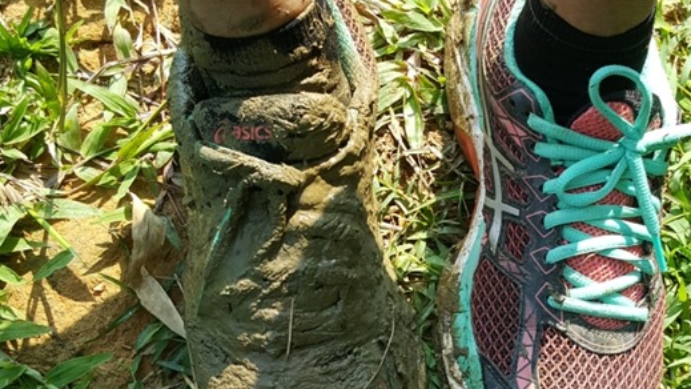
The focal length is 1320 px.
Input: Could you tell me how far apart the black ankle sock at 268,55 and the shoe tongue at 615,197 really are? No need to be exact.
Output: 7 inches
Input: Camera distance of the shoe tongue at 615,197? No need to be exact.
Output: 25 inches
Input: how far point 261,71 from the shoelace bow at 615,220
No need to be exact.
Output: 7 inches
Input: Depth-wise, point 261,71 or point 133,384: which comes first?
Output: point 261,71
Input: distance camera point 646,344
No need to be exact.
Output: 25 inches
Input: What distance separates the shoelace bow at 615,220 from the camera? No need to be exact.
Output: 25 inches
